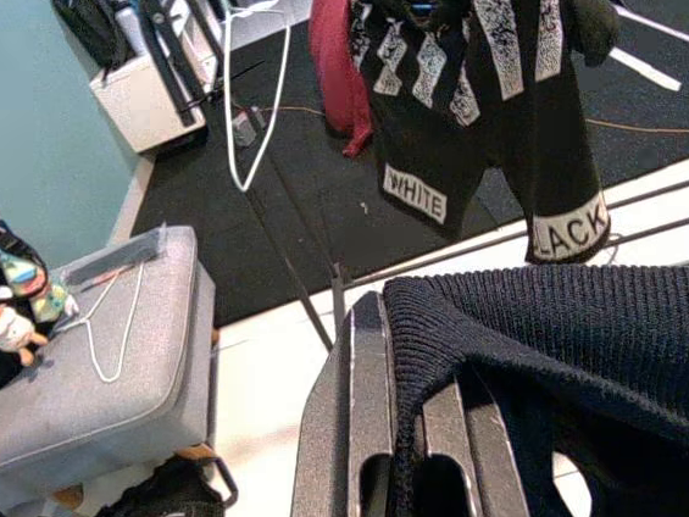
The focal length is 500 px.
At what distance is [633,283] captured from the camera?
80 millimetres

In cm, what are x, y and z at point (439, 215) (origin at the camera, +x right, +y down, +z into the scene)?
(15.6, -7.1, 81.2)

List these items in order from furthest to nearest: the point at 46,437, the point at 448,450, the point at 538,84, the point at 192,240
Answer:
the point at 192,240 > the point at 46,437 > the point at 538,84 > the point at 448,450

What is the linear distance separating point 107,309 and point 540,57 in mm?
927

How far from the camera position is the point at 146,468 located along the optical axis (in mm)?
1119

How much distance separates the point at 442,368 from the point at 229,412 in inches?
49.09

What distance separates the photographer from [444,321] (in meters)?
0.077

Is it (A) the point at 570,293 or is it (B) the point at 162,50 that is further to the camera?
(B) the point at 162,50

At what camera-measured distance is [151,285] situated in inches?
41.74

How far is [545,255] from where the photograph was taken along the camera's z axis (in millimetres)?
685

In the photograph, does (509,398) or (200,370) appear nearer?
(509,398)

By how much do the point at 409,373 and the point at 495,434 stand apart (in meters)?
0.013

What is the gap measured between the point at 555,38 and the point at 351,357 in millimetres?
545

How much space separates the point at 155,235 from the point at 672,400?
121.7cm

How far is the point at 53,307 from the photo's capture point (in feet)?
3.302

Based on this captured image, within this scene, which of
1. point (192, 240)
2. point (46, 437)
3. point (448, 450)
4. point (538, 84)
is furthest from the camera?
point (192, 240)

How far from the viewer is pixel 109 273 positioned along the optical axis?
3.736 ft

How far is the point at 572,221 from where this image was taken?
636mm

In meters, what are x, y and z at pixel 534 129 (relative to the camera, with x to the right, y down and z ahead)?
(0.226, -0.153, 0.582)

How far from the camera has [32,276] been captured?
3.189ft

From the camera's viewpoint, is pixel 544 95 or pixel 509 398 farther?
pixel 544 95

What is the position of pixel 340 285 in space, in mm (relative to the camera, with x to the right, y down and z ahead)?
(-8, 66, 1225)

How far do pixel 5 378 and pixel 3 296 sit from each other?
0.156 m
